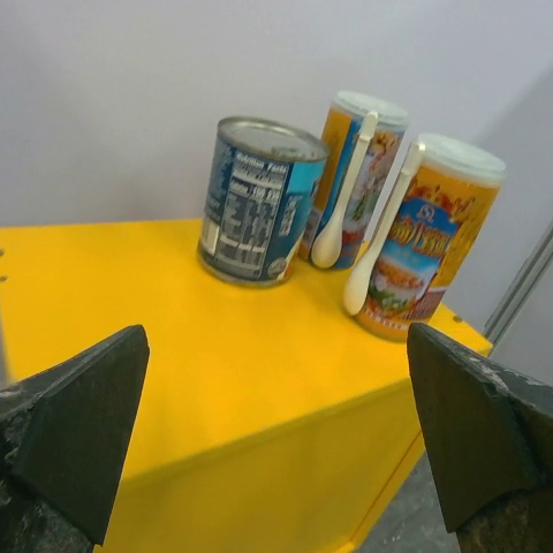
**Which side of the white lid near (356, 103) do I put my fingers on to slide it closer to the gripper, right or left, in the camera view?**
Right

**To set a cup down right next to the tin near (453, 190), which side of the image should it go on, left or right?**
Right

